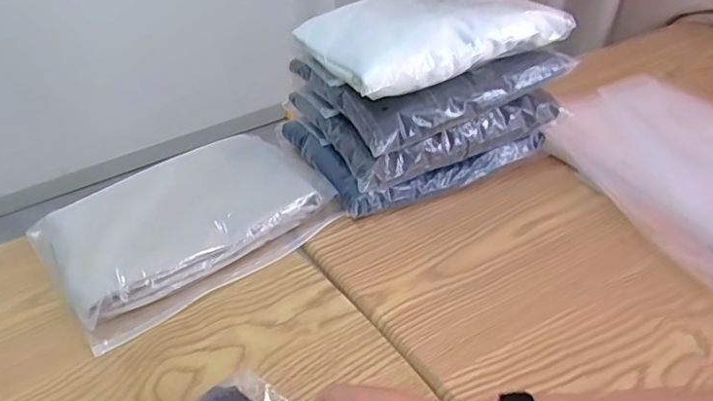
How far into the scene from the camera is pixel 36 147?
1.97m

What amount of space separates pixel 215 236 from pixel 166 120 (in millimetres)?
1808

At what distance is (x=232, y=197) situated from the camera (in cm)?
63.7

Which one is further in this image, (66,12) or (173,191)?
(66,12)

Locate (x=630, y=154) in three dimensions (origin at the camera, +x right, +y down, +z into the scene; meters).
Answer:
(0.373, -0.064, 0.795)

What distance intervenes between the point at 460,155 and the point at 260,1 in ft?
5.66

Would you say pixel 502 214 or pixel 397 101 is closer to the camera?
pixel 397 101

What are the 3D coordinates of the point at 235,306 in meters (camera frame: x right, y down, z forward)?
(-0.127, 0.110, 0.561)

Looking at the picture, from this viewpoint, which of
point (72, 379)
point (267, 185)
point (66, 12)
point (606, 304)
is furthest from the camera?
point (66, 12)

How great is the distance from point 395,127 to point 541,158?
0.958 feet

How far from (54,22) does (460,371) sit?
2.02 meters

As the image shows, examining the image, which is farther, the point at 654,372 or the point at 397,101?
the point at 397,101

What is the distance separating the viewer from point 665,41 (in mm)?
1230

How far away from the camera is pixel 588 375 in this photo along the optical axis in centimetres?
52.3

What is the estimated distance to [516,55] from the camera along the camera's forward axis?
0.67 meters

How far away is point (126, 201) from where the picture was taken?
1.993 feet

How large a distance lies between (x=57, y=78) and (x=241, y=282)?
179.4cm

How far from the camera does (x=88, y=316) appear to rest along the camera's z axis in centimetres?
51.7

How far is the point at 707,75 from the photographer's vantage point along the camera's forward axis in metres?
1.22

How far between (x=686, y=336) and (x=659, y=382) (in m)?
0.07

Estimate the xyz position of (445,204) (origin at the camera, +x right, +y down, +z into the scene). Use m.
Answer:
(0.111, 0.005, 0.706)

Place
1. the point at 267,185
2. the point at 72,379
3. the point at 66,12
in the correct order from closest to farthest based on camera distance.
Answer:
the point at 72,379 → the point at 267,185 → the point at 66,12

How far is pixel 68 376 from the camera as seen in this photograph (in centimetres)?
48.3
